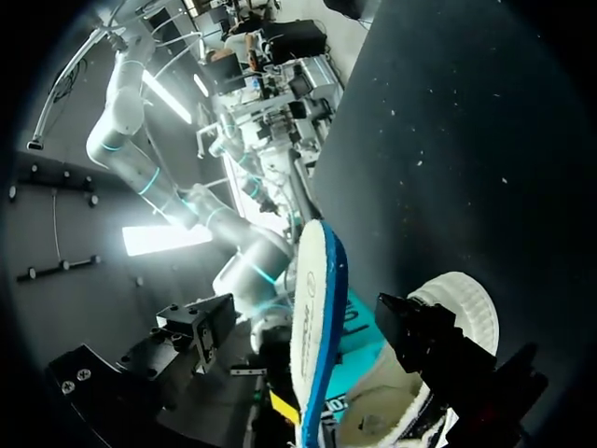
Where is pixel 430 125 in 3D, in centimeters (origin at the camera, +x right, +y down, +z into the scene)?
(7.4, -6.2, 8.7)

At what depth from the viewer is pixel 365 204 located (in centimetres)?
25.1

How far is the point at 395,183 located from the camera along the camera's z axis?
6.18 inches

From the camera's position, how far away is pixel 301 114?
2033 millimetres

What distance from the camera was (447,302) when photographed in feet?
0.279

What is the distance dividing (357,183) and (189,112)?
520.8 cm

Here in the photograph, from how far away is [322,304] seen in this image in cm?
6.5

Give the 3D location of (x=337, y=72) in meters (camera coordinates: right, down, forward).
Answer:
(0.312, -1.516, 1.432)

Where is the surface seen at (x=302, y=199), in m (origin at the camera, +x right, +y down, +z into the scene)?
(-0.014, -0.203, 1.300)

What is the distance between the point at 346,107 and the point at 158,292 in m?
3.171

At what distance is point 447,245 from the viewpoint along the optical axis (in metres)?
0.110

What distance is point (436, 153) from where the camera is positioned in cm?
9.3

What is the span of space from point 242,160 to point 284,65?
144.4 centimetres

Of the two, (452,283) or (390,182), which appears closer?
(452,283)

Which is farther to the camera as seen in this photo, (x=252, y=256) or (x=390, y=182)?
(x=252, y=256)

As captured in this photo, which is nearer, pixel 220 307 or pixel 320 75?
pixel 220 307

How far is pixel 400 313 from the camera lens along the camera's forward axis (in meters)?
0.076

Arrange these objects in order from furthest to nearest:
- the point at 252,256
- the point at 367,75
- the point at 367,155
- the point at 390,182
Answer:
1. the point at 252,256
2. the point at 367,155
3. the point at 390,182
4. the point at 367,75

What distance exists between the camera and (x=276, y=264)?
1.194 feet

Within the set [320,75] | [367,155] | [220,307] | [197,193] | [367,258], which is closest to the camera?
[220,307]

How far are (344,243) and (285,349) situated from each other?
308 millimetres

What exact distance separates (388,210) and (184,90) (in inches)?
215.26

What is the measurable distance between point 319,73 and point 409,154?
1.888 meters
